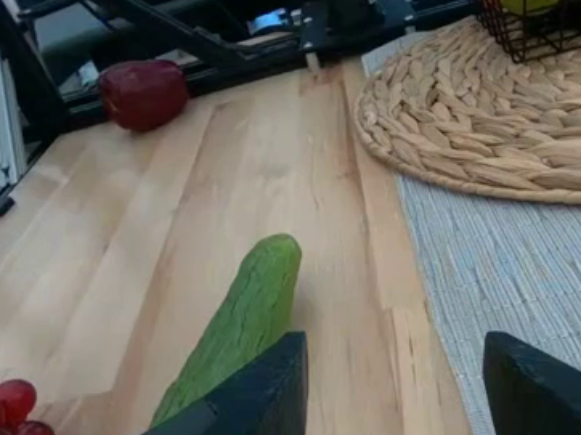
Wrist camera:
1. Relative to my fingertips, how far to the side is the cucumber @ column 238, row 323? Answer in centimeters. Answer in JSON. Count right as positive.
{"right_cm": -6.0}
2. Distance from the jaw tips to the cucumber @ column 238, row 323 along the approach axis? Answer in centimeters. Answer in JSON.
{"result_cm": 10.3}
